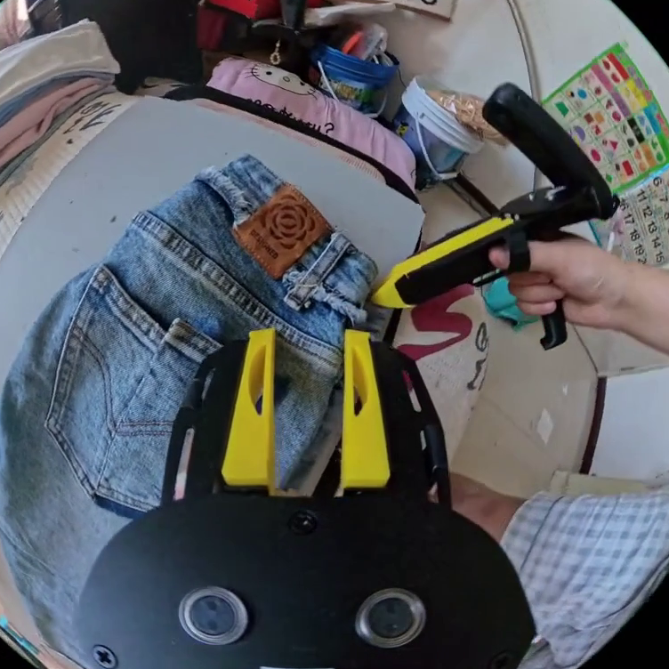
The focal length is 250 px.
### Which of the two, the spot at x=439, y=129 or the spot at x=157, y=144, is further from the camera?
spot at x=439, y=129

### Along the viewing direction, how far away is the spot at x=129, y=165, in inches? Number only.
6.9

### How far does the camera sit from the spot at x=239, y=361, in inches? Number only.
3.7

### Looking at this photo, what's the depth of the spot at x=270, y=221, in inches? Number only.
6.6

